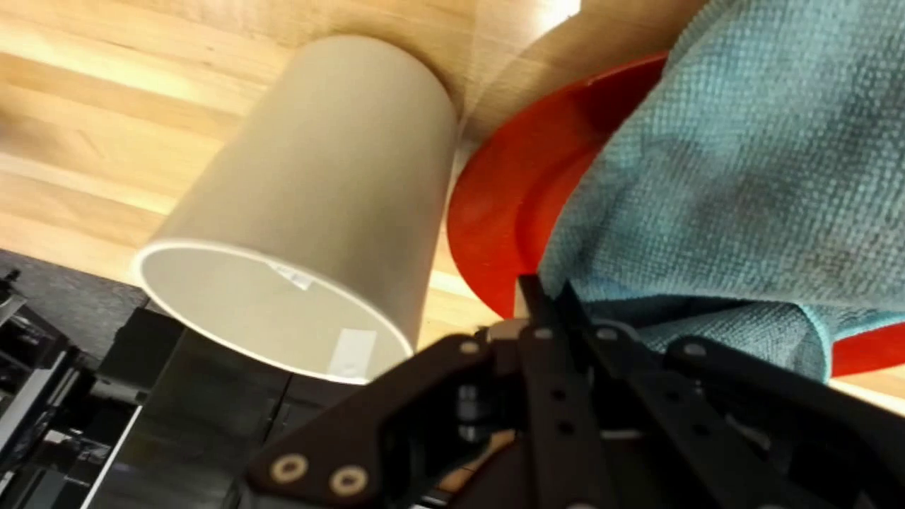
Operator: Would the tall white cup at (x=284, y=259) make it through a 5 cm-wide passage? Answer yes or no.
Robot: No.
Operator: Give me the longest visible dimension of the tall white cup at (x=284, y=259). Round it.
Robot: About 14 cm.
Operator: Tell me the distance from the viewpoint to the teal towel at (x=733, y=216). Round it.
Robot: About 15 cm.
